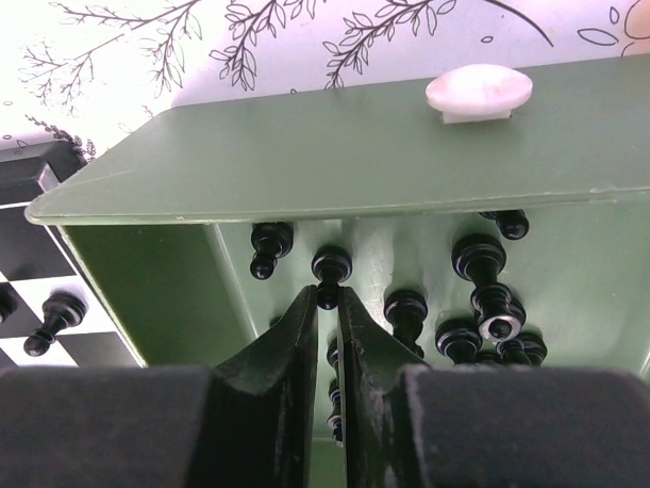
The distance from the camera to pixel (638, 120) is 8.1 centimetres.
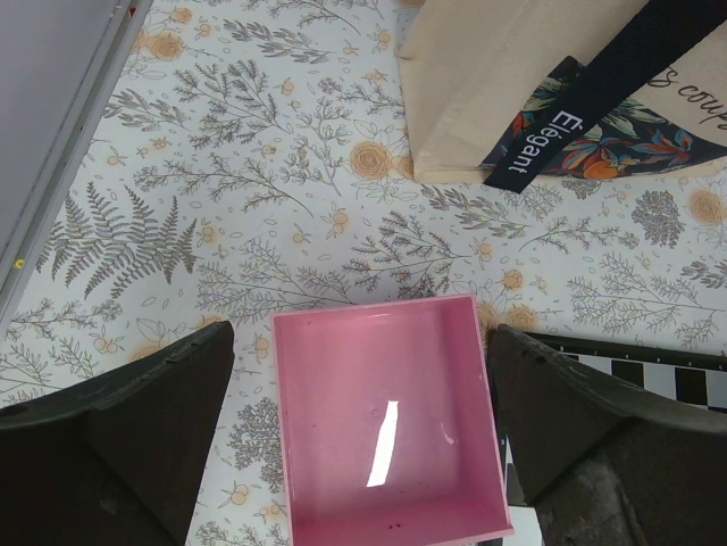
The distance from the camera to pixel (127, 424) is 8.9 centimetres.
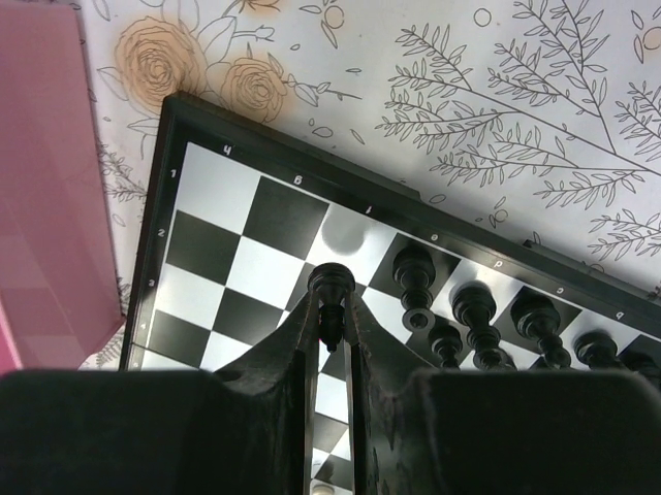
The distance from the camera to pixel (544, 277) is 17.8 centimetres.
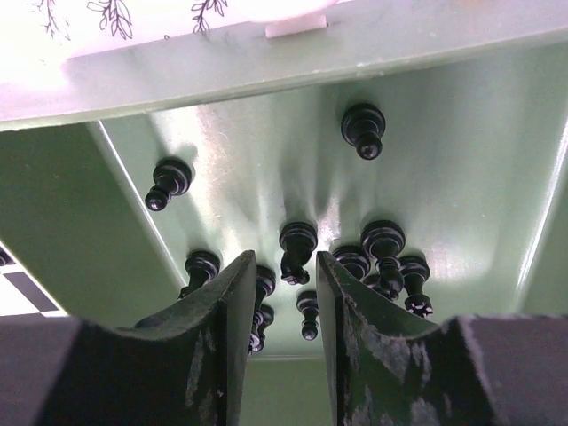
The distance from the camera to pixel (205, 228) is 16.5 centimetres.
